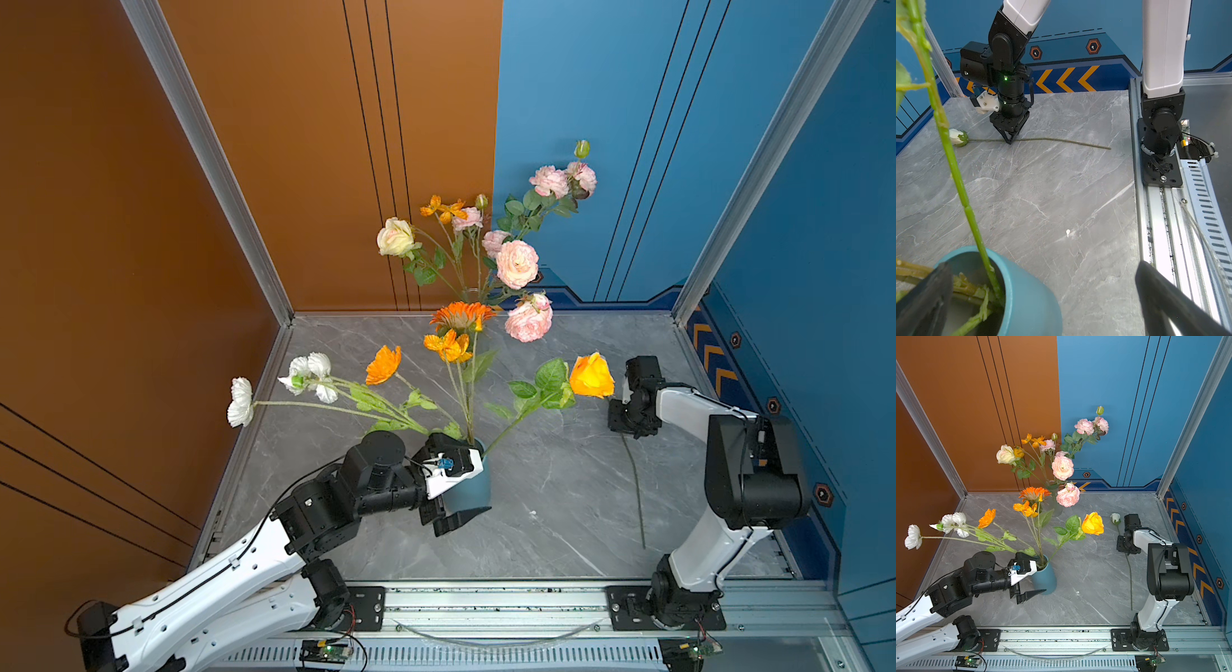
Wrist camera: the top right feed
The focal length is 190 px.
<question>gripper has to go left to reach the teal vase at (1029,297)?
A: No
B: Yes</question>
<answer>B</answer>
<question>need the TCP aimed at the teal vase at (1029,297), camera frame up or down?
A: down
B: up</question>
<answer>A</answer>
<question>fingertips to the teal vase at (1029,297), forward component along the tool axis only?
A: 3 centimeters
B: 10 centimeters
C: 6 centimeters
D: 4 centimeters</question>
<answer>A</answer>
